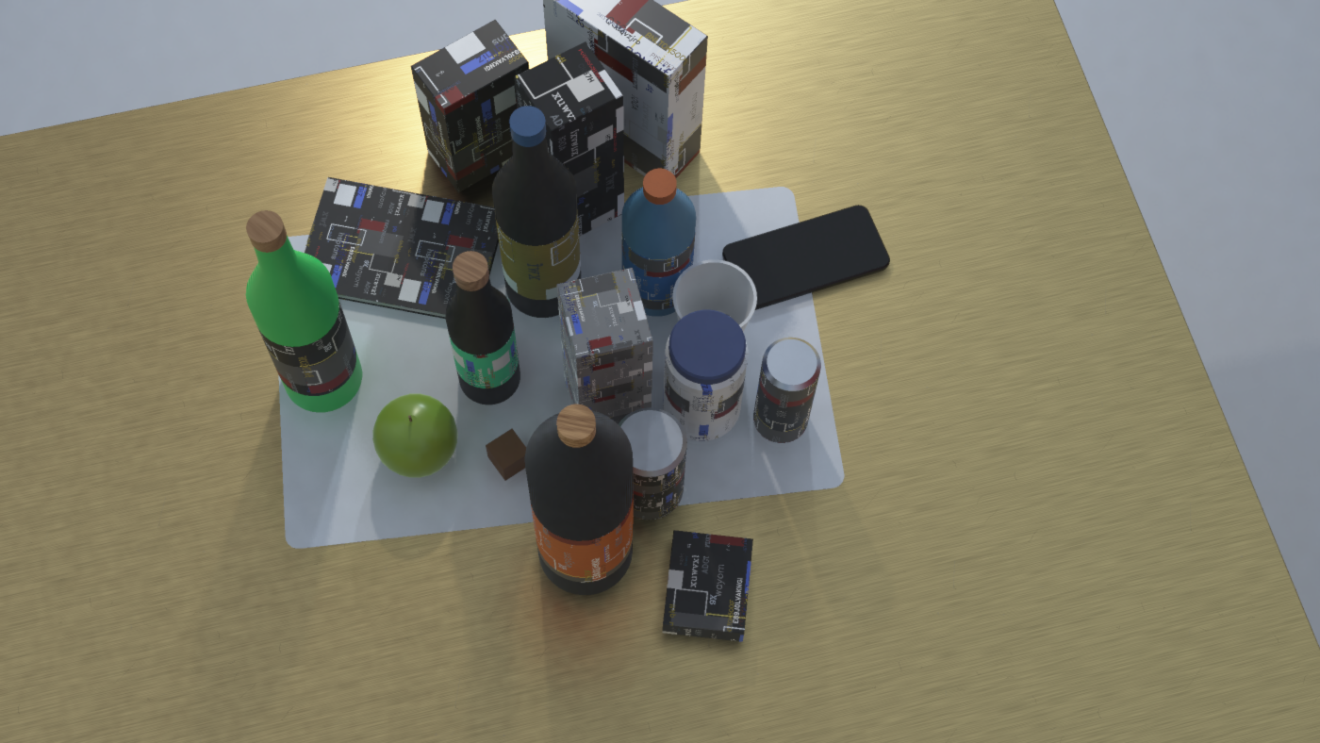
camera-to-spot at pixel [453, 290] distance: 1.74m
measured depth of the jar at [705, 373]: 1.56m
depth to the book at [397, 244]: 1.76m
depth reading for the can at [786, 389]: 1.58m
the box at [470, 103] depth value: 1.68m
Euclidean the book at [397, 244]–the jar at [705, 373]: 0.39m
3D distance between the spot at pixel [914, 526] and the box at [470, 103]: 0.58m
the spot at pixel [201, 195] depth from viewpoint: 1.80m
